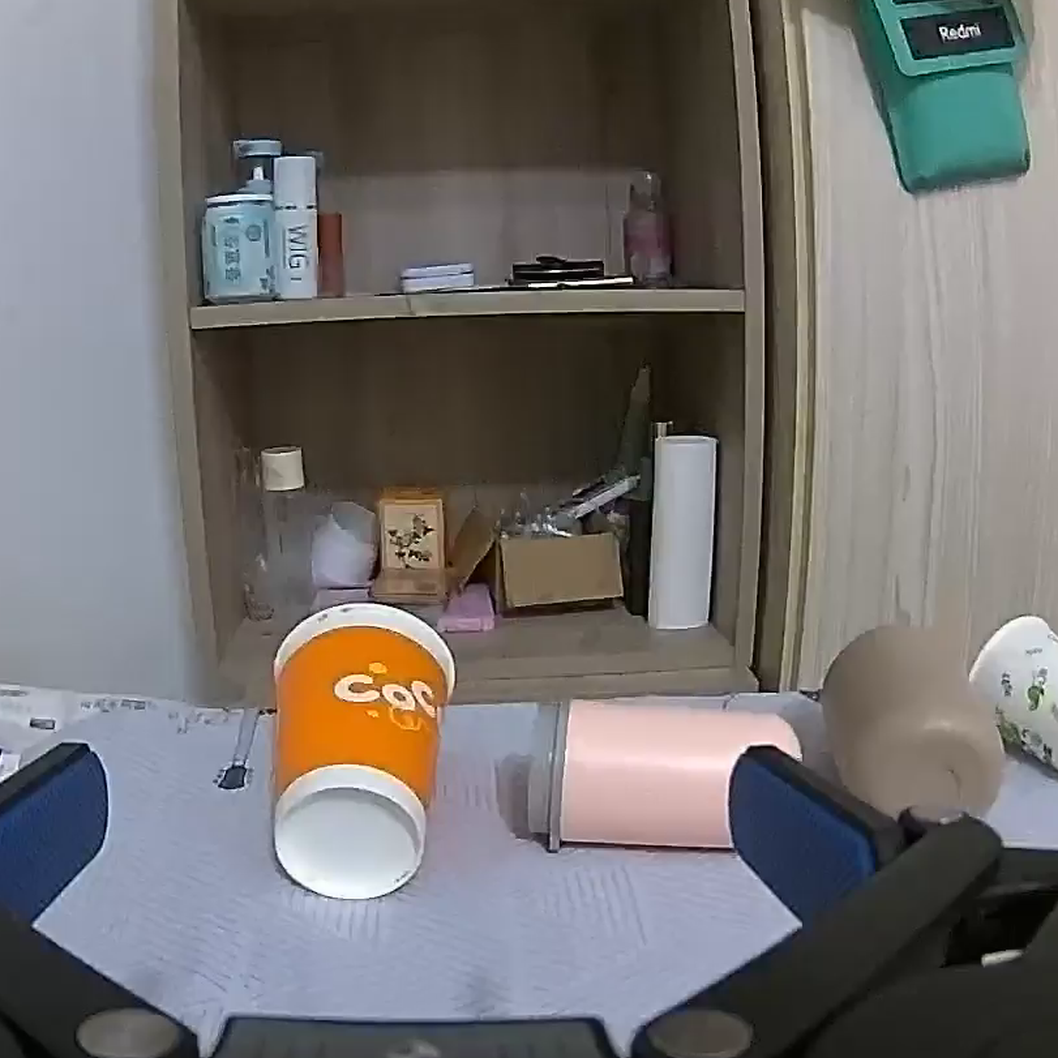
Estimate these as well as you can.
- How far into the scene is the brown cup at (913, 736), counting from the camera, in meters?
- 0.350 m
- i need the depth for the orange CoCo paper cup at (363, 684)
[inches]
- 16.1 in
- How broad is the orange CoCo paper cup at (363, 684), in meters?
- 0.066 m
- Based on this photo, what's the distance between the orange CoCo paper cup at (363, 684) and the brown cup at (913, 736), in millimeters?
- 232 mm
